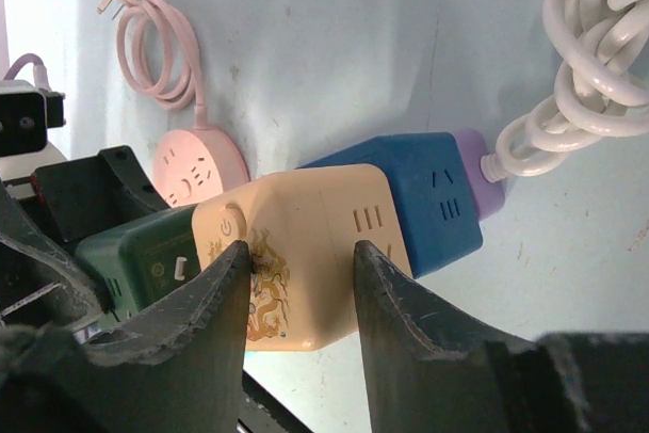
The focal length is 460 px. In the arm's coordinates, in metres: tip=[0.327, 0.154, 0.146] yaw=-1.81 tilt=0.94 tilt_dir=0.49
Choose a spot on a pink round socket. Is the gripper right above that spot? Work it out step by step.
Pink round socket: at (198, 161)
Going straight down, the gripper lands at: (302, 249)
Error right in the image ≈ -0.210 m
Error up in the image ≈ -0.008 m, ignoring height (the point only appears above the landing spot because of the viewpoint)
Image right, in the arm's axes = (cos(yaw), sin(yaw)) = (cos(-1.81), sin(-1.81)) = (-0.237, -0.972)
Image up, in the arm's axes = (-sin(yaw), cos(yaw)) = (0.972, -0.237)
Move = error right · image right + error up · image up = -0.210 · (-0.237, -0.972) + (-0.008) · (0.972, -0.237) = (0.042, 0.206) m
Target = tip + move = (0.327, 0.154) + (0.042, 0.206) = (0.369, 0.360) m
Length of the move = √(0.042² + 0.206²) = 0.210 m
Lined up (within 0.02 m)? 0.210 ≥ 0.02, so no
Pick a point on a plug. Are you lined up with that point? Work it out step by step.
Plug: at (418, 159)
Going straight down, the gripper lands at: (302, 249)
Error right in the image ≈ 0.001 m
Error up in the image ≈ 0.021 m
Image right, in the arm's axes = (cos(yaw), sin(yaw)) = (cos(-1.81), sin(-1.81)) = (-0.237, -0.972)
Image up, in the arm's axes = (-sin(yaw), cos(yaw)) = (0.972, -0.237)
Move = error right · image right + error up · image up = 0.001 · (-0.237, -0.972) + 0.021 · (0.972, -0.237) = (0.020, -0.006) m
Target = tip + move = (0.327, 0.154) + (0.020, -0.006) = (0.347, 0.148) m
Length of the move = √(0.020² + (-0.006)²) = 0.021 m
Lined up (within 0.02 m)? 0.021 ≥ 0.02, so no
